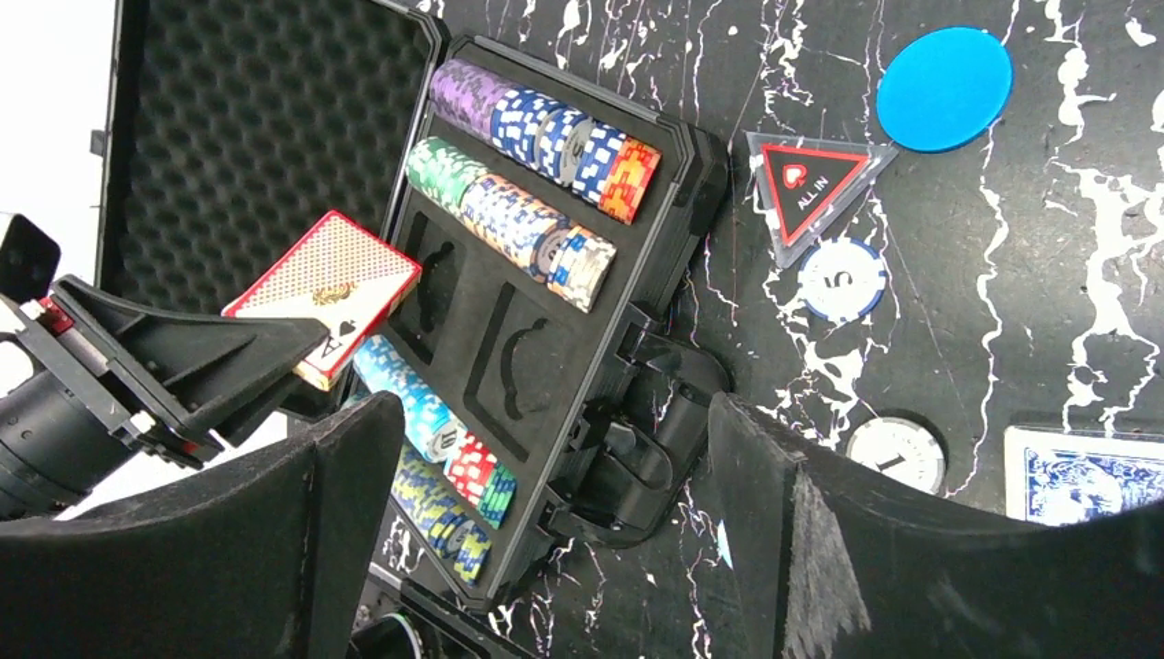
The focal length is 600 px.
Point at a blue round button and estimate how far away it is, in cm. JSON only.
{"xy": [947, 81], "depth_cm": 24.7}
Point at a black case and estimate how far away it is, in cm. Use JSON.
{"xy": [268, 99], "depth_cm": 42.8}
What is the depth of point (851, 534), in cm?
7.0
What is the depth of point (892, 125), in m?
0.26
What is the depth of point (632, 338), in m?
0.31
